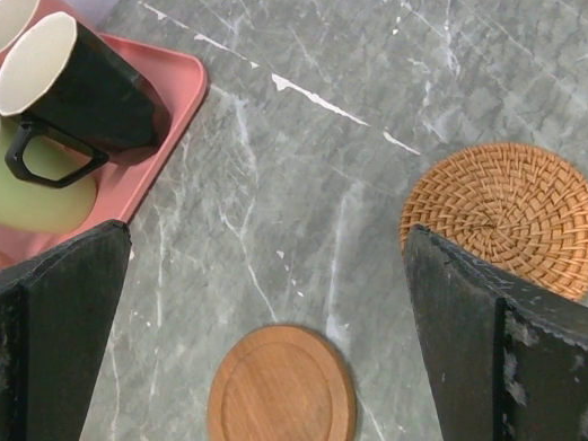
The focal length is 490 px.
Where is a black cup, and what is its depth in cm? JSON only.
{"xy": [82, 102], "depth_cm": 33.3}
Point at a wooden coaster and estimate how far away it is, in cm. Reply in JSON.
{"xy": [282, 390], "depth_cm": 26.8}
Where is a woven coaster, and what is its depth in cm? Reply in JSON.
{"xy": [501, 197], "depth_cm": 25.5}
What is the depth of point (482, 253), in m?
0.248
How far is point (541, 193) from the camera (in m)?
0.247
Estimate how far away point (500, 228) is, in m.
0.248
